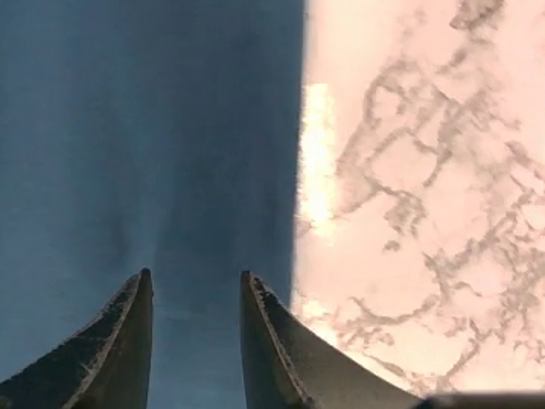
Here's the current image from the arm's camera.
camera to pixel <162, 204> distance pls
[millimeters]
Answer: Approximately 153 mm.
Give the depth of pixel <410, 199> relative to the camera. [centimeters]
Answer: Roughly 16.7 cm.
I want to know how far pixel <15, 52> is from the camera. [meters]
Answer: Around 0.138 m.
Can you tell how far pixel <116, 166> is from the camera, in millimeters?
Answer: 148 mm.
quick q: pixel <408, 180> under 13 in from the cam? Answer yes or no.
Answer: yes
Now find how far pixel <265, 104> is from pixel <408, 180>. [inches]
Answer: It comes to 1.8 in.
